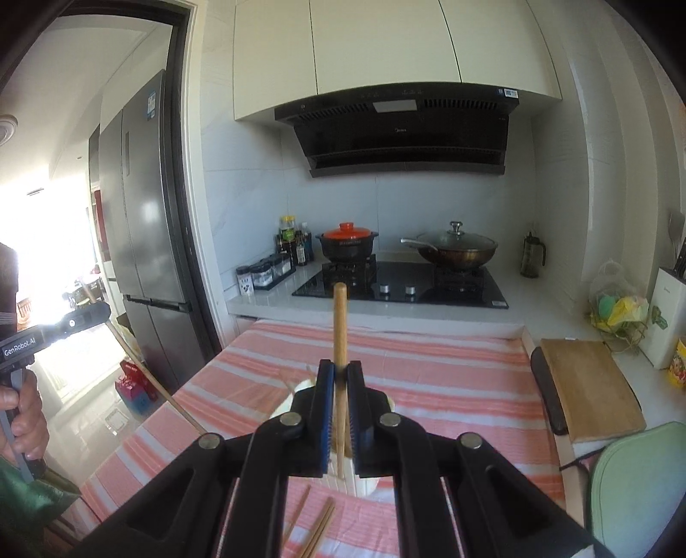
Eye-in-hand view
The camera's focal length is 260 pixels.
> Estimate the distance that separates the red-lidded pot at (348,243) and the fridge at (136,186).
989mm
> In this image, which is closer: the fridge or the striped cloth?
the striped cloth
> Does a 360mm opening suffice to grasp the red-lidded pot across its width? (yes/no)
yes
